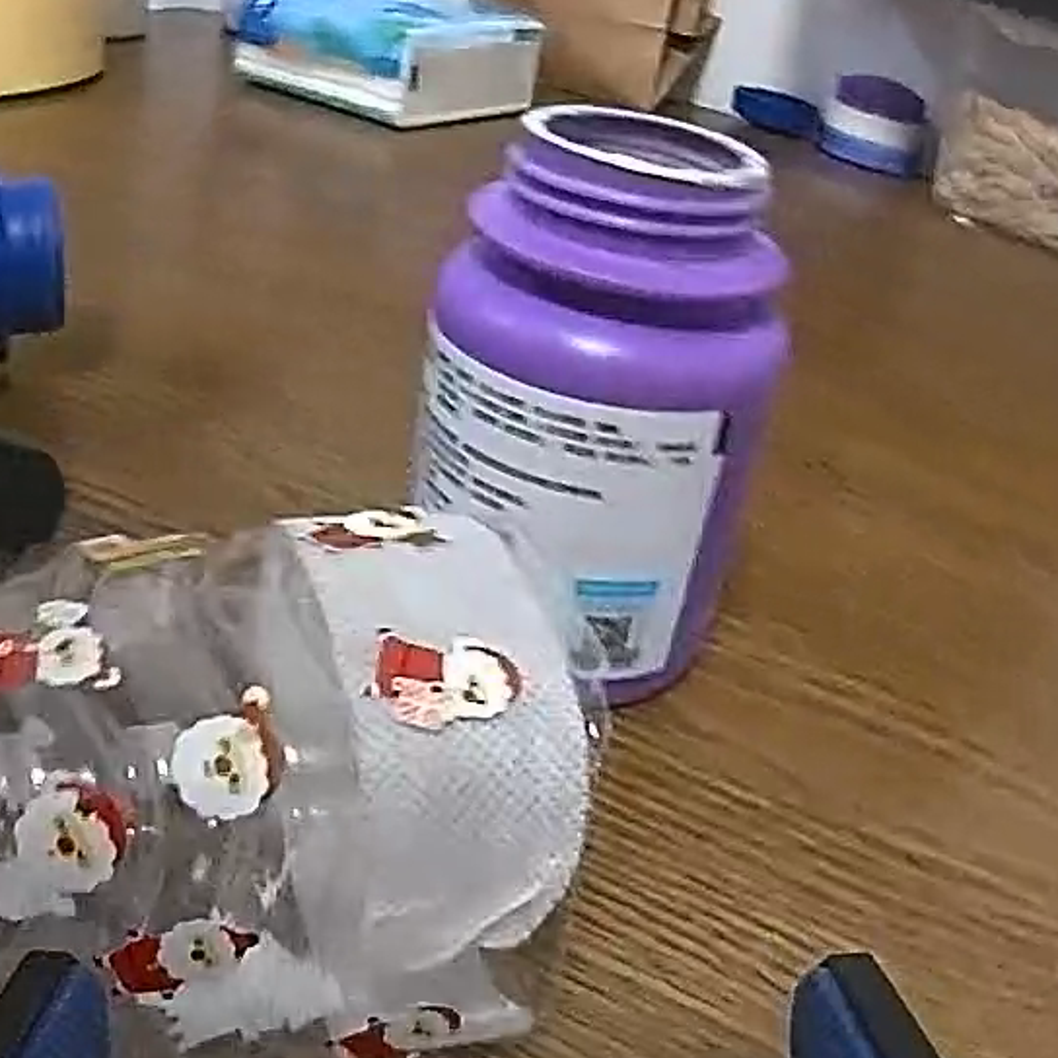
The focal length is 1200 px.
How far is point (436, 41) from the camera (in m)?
0.523
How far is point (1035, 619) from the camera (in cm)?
26.9
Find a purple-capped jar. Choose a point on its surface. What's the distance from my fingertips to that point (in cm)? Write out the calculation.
Where the fingertips would meet: at (460, 978), depth ≈ 12.9 cm
Purple-capped jar: at (603, 351), depth ≈ 17.8 cm
Ahead = object depth - fingertip depth = 17.8 - 12.9 = 4.9 cm
Right of the fingertips ≈ 2.2 cm
Down from the fingertips ≈ -8.2 cm
Total distance = √(ahead² + right² + down²) = √(4.9² + 2.2² + (-8.2)²) = 9.8 cm
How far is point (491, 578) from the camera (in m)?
0.143
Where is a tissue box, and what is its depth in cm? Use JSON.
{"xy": [397, 53], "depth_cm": 52.0}
